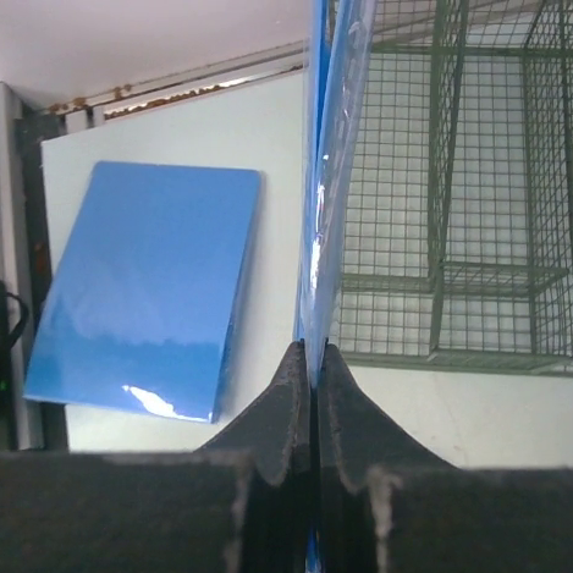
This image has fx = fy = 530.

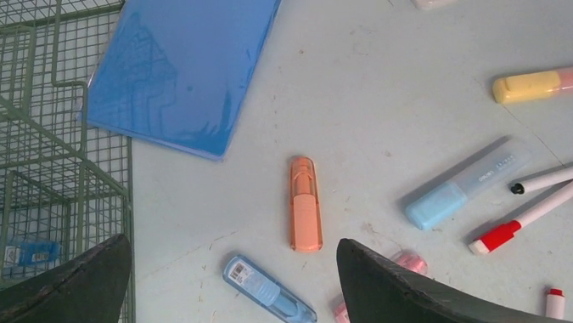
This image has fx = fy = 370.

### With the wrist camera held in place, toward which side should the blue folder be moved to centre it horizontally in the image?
Right.

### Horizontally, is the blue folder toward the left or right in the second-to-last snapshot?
Left.

